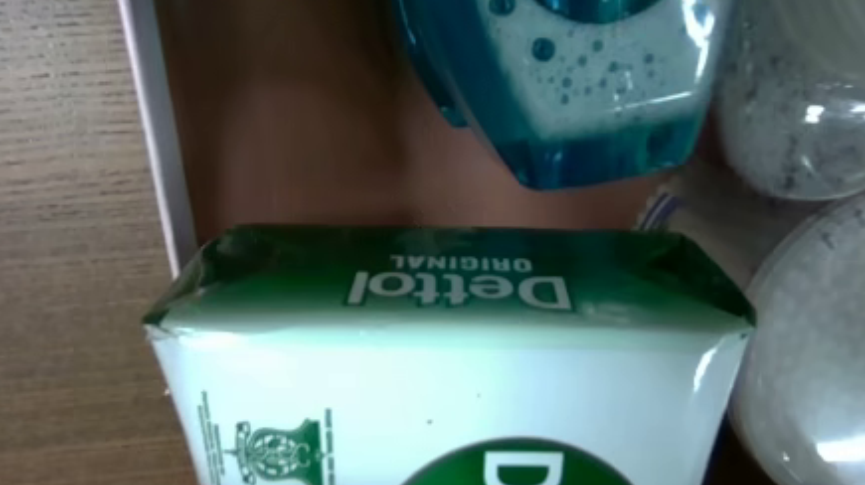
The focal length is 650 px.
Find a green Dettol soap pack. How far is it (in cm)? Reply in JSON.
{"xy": [448, 386], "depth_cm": 5.8}
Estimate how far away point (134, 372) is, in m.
0.21
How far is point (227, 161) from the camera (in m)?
0.20
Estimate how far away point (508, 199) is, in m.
0.21
